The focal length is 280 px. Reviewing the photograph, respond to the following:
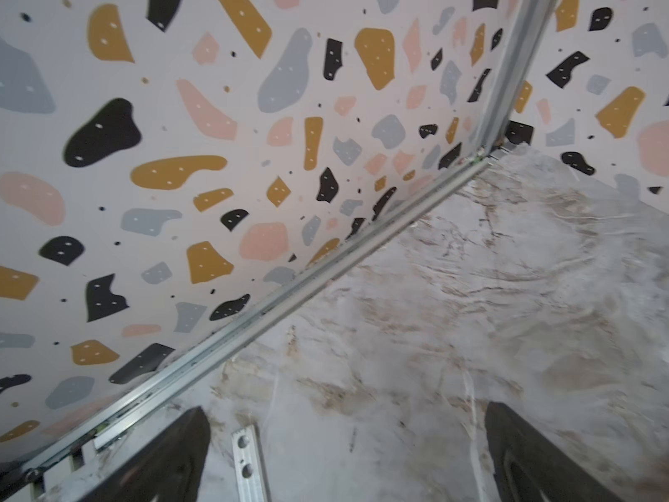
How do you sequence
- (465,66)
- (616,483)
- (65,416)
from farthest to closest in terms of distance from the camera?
1. (465,66)
2. (65,416)
3. (616,483)

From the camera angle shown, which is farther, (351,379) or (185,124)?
(351,379)

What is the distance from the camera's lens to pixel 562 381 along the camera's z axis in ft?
0.763

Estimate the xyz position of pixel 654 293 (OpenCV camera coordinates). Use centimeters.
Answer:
(33.3, 4.1, 27.3)

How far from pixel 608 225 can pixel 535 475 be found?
1.310 feet

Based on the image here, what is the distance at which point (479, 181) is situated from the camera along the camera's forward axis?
0.392 meters

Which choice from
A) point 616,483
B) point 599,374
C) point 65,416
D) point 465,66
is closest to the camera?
point 616,483

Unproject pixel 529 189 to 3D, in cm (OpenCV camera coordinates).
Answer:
(26.7, -7.8, 37.5)

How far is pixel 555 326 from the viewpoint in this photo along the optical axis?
26.2 centimetres

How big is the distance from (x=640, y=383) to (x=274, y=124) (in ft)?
1.254

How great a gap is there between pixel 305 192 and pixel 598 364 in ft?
1.057

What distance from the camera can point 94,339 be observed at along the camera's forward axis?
0.257 m

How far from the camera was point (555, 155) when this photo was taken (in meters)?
0.421

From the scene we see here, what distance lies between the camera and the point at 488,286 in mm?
294

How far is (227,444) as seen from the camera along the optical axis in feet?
0.753

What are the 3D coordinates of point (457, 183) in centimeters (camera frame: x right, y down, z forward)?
(18.1, -9.1, 40.7)

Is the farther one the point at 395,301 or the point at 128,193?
the point at 395,301

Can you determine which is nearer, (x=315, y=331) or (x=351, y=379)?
(x=351, y=379)

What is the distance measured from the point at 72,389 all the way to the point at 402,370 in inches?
12.14

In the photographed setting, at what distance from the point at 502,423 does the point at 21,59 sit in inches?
10.22

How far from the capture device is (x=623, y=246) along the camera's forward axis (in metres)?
0.310

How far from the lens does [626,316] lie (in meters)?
0.261

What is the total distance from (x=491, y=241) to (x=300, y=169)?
0.236m
